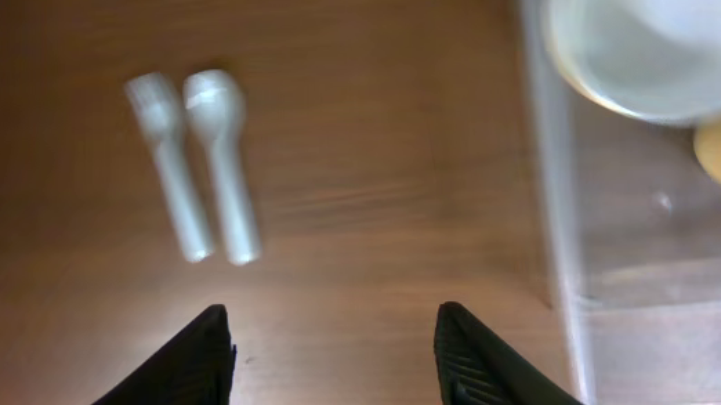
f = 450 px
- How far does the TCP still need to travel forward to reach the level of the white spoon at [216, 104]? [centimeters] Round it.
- about 27 cm
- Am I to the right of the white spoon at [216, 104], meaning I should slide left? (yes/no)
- yes
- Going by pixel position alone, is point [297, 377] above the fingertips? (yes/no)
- no
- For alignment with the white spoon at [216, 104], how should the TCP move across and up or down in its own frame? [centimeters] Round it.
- 10 cm to the left, 4 cm down
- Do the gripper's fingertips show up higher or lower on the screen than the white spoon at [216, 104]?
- lower
